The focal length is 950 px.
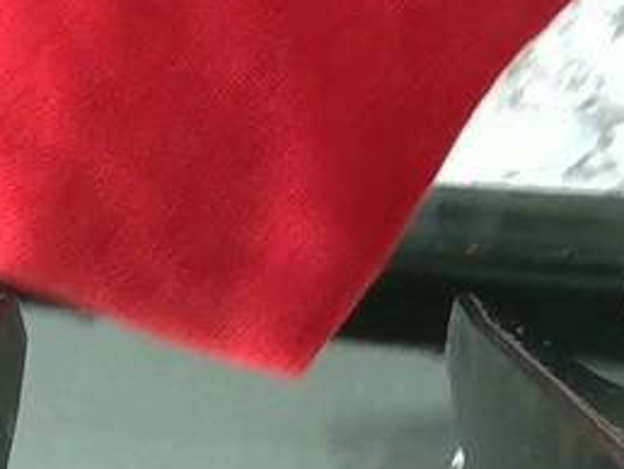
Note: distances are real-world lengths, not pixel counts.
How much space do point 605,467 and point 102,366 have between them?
109 mm

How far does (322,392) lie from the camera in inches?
6.72

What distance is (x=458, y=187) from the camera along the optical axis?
0.147 metres

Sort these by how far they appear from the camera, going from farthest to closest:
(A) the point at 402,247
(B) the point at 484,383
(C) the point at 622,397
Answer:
(A) the point at 402,247
(B) the point at 484,383
(C) the point at 622,397

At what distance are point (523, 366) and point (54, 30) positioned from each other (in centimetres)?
7.2

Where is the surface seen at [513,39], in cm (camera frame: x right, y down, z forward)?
(2.4, -2.3, 11.3)

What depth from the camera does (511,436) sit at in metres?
0.115

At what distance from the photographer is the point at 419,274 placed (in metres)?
0.161

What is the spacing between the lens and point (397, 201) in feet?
0.425

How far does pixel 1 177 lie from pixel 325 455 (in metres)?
0.084

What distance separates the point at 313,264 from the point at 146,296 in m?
0.028

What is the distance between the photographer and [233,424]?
18.0cm

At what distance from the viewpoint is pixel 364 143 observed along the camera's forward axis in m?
0.125

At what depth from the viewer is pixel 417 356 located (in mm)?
161

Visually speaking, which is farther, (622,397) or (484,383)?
(484,383)

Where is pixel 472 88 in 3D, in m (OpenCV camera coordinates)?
(0.020, -0.018, 0.118)

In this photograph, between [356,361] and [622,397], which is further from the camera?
[356,361]

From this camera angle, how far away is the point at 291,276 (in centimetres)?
13.7

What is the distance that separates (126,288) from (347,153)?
4.2 centimetres

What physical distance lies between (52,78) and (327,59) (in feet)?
0.124

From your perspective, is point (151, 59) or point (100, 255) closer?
point (151, 59)

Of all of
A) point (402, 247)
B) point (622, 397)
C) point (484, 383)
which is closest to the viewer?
point (622, 397)

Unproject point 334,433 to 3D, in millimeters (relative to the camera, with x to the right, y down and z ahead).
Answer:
(4, 37, 179)
